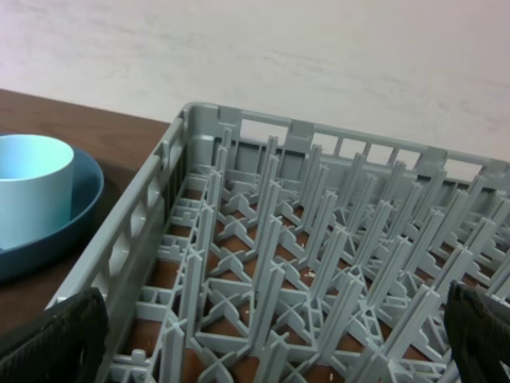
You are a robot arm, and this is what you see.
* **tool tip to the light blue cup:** 298mm
